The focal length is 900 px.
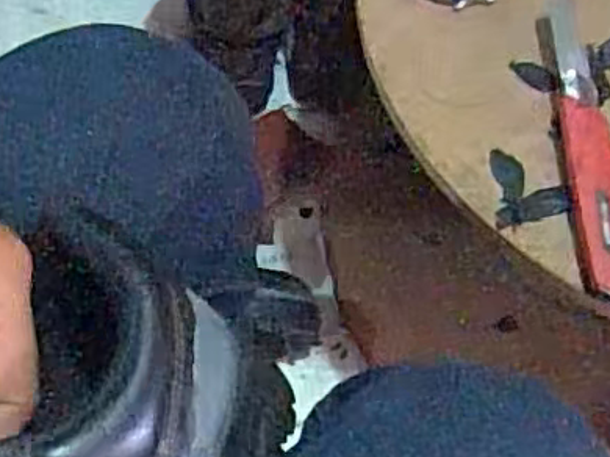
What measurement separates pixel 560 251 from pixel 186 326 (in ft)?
0.956

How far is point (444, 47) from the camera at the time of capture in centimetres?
58.8

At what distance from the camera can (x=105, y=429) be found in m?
0.263

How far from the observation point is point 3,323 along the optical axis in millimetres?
272

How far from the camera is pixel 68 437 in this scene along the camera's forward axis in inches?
10.07

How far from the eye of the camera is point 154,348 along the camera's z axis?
0.929 ft

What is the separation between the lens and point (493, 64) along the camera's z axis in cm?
58.5

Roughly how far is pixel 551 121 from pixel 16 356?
1.281 feet

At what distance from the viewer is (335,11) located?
902 millimetres

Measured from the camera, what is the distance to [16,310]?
0.896 ft

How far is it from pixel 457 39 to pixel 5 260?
15.51 inches

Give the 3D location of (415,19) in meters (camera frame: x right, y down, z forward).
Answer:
(0.071, -0.136, 0.603)

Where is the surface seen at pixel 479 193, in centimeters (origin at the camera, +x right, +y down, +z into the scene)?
(10.3, -2.0, 54.6)

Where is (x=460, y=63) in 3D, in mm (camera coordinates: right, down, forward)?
(98, -104, 583)

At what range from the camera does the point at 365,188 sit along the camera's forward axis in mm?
570
